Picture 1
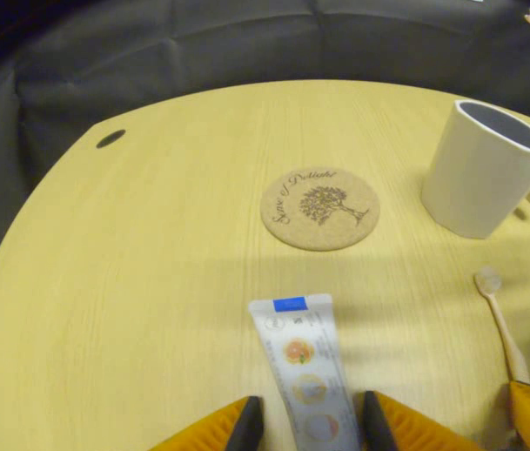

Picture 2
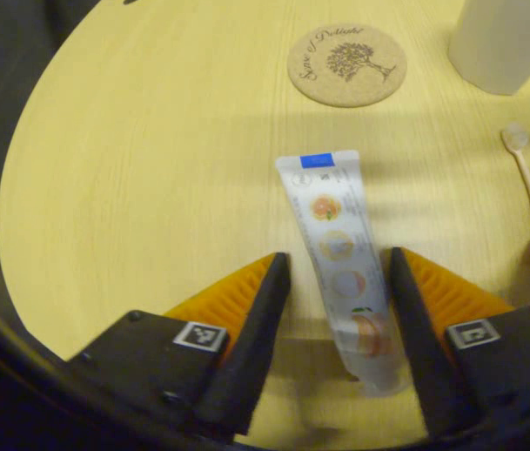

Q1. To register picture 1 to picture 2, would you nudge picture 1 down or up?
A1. up

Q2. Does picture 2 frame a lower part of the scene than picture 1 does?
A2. yes

